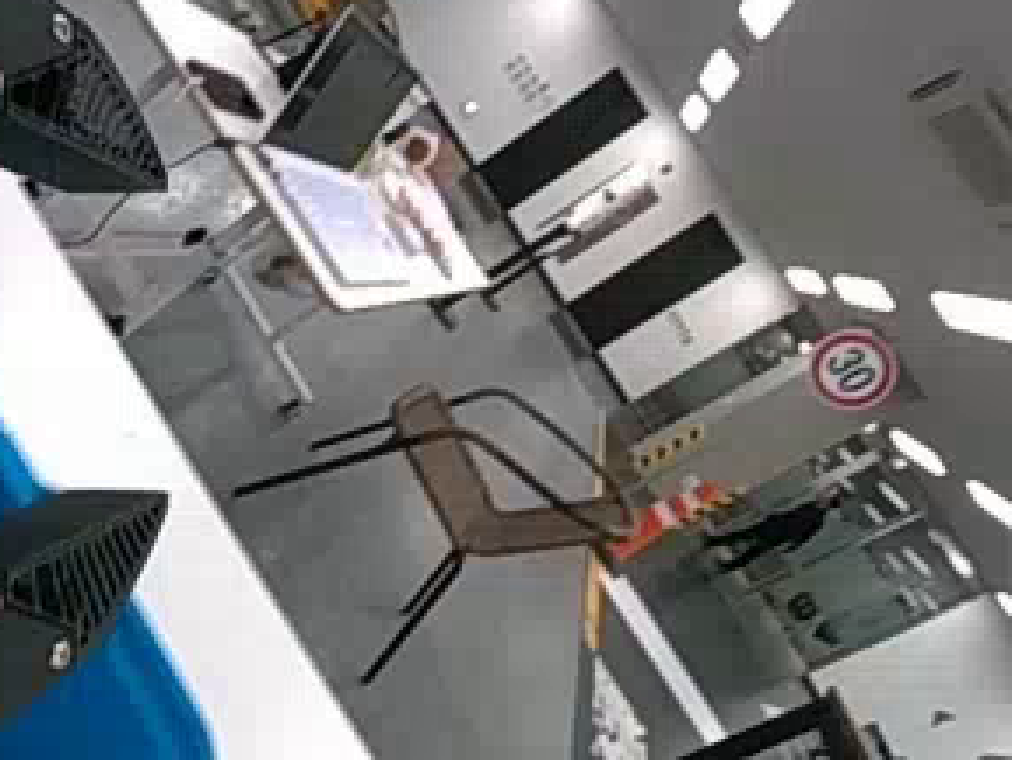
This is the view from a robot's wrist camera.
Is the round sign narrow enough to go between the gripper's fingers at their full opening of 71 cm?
yes
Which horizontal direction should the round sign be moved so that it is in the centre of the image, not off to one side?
left
